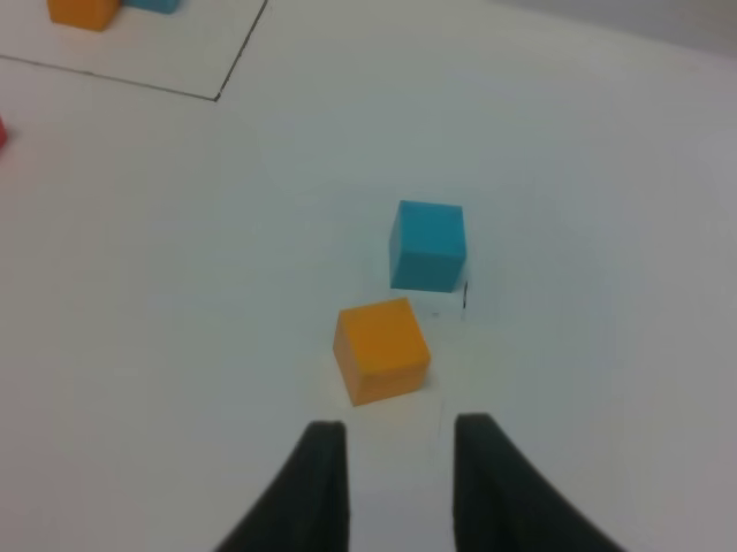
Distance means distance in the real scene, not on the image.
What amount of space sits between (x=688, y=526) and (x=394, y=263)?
337 mm

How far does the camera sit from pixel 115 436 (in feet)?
1.171

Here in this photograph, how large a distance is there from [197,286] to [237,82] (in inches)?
8.13

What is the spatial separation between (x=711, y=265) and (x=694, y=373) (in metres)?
0.100

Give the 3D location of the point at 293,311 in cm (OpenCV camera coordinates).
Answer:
(-4.4, 1.9, 42.1)

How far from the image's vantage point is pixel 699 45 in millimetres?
667

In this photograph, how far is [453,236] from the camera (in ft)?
1.385

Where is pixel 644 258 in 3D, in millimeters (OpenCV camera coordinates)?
(195, -16, 490)

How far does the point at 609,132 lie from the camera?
0.574 metres

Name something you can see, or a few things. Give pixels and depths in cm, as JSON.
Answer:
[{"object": "blue cube", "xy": [428, 244], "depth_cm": 41.5}, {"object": "orange cube", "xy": [382, 351], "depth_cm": 36.7}]

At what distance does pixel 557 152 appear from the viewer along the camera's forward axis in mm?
549

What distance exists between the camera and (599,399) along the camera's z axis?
41.2cm

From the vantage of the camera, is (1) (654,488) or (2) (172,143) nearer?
(1) (654,488)

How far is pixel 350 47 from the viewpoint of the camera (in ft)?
1.974

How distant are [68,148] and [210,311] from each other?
174 mm

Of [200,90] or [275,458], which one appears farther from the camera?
[200,90]

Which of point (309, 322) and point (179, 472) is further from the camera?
point (309, 322)

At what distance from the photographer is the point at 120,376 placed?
15.03 inches
